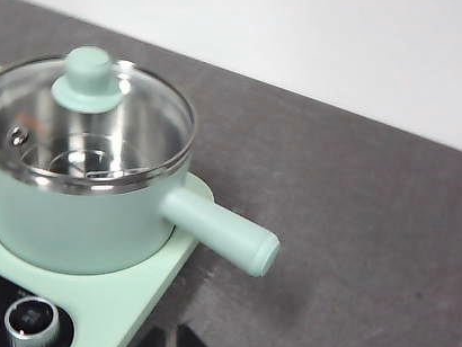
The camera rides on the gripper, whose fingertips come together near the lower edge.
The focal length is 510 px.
Lining the jaws up with the lid at (77,122) requires a translation of 2.6in to the left and 0.3in up.
The forward offset of the lid at (77,122) from the gripper's fingertips along the gripper's axis is 10.3in.
